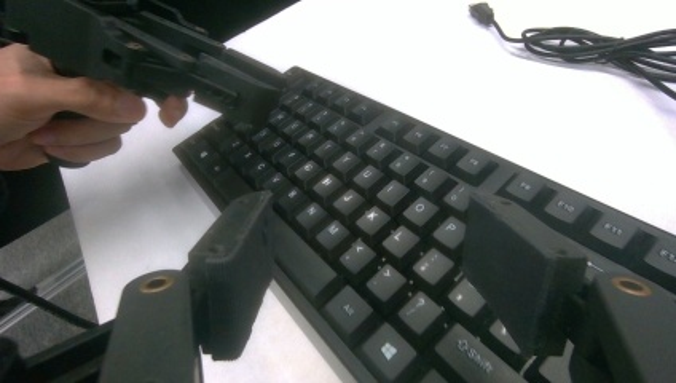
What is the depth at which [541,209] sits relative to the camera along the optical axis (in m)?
0.156

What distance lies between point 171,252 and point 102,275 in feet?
0.157

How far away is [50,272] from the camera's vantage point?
115.2cm

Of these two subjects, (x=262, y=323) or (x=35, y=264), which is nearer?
(x=262, y=323)

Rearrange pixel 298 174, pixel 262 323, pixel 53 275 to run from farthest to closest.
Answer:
pixel 53 275, pixel 298 174, pixel 262 323

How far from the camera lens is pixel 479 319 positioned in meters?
0.131

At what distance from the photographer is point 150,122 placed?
338mm

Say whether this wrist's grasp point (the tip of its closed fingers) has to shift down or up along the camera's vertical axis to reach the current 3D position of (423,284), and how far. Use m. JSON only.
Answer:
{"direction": "down", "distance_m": 0.033}

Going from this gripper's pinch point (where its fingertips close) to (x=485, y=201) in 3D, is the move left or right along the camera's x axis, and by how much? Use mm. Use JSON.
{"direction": "right", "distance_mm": 29}

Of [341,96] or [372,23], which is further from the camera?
[372,23]

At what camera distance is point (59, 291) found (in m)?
1.089

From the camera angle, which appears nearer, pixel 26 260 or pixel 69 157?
pixel 69 157

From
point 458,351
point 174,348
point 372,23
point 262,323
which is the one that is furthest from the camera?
point 372,23

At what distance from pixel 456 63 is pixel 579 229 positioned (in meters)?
0.187

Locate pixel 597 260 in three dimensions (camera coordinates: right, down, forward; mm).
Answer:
(101, 27, 134)

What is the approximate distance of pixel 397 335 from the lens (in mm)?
136

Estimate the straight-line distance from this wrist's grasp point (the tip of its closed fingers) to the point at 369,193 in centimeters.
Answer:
7.6

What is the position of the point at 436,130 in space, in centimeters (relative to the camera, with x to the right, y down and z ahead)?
(5.9, -3.7, 20.7)

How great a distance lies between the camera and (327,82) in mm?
274

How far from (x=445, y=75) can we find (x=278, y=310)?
218 millimetres

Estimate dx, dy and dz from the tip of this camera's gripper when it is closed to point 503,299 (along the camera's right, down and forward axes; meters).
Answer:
(0.029, 0.018, -0.033)

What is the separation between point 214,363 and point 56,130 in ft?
0.541

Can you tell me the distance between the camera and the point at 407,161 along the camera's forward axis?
19.2 centimetres

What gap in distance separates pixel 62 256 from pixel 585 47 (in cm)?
150.9

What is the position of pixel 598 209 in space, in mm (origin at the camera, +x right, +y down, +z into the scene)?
(113, 8, 148)

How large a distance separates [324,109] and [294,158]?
0.164 ft

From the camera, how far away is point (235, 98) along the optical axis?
18.2cm
